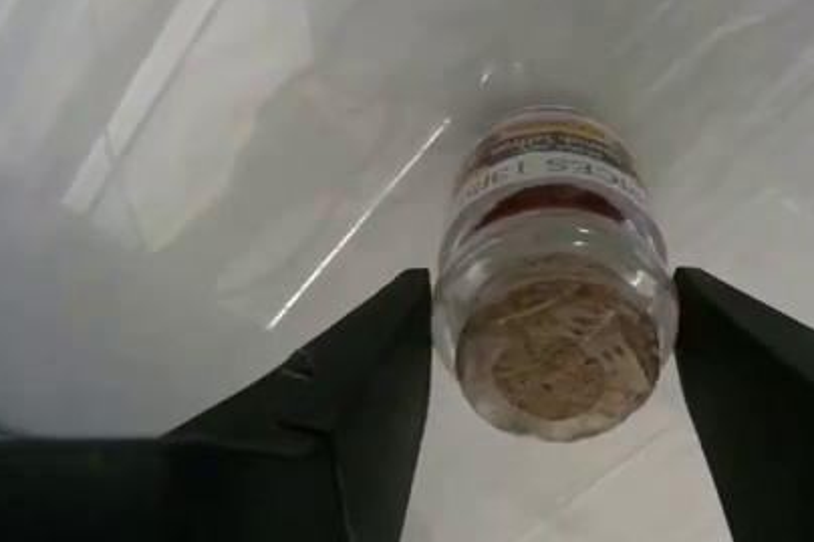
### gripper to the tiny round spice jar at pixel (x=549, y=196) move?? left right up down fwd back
My fingers reach the tiny round spice jar at pixel (x=549, y=196) once I move 0.1 inches left, 0.8 inches up and 0.1 inches back.

